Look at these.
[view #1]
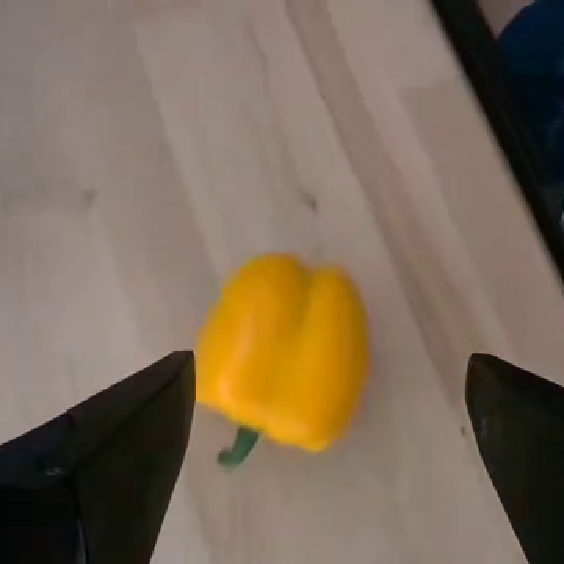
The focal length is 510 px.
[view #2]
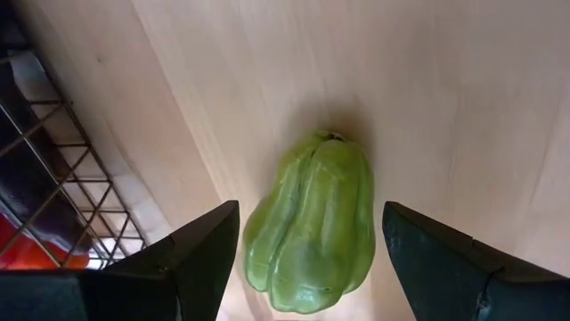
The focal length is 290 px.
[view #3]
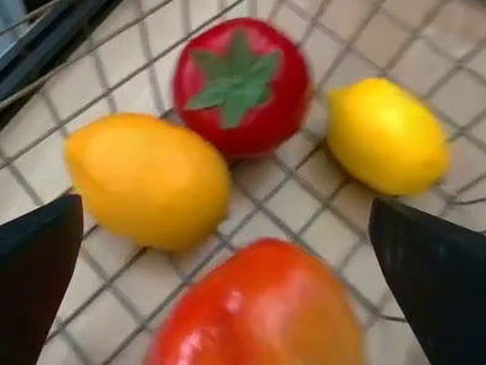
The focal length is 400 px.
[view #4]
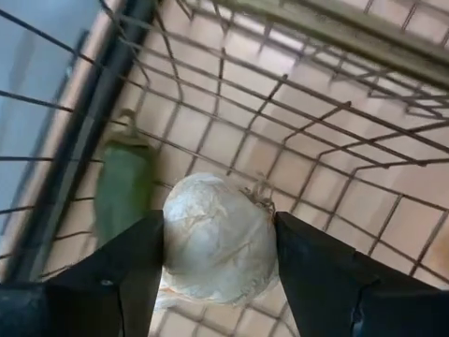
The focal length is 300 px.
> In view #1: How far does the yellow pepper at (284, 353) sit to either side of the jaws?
Left by 12 mm
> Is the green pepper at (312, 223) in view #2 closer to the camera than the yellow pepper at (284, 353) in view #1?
Yep
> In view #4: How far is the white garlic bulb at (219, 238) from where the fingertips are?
About 17 mm
